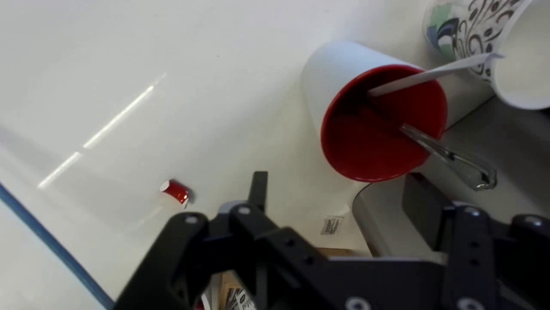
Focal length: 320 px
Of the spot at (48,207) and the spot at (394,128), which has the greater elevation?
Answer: It's the spot at (394,128).
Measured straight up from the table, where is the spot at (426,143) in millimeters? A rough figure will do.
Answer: Its height is 119 mm.
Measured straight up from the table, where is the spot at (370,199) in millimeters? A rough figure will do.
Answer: Its height is 23 mm.
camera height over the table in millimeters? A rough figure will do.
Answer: It's 294 mm up.
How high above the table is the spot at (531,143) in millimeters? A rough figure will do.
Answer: It's 81 mm up.
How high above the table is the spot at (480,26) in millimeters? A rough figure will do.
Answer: Its height is 86 mm.
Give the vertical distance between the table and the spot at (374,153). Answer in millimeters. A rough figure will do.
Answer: It's 94 mm up.
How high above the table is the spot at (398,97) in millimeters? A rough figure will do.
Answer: Its height is 71 mm.
